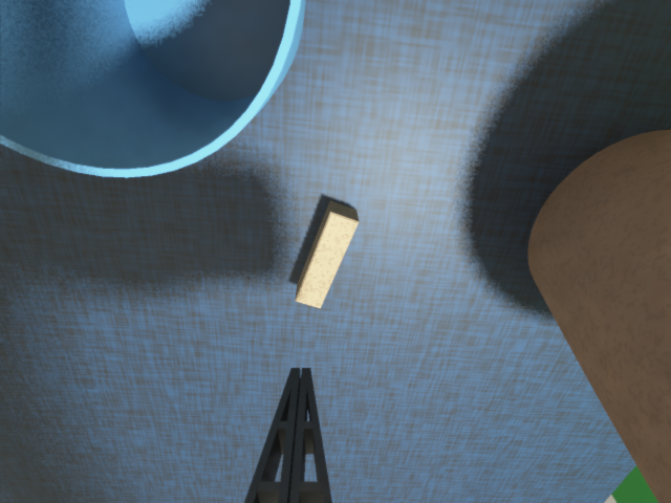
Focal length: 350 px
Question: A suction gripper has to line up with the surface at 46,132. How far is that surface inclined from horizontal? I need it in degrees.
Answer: 88

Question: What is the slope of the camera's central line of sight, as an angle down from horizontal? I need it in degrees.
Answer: 62

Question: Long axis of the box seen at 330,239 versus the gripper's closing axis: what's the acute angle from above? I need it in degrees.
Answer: 70

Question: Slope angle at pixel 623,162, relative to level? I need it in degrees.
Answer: 79

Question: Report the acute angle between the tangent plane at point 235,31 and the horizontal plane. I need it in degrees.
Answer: 0

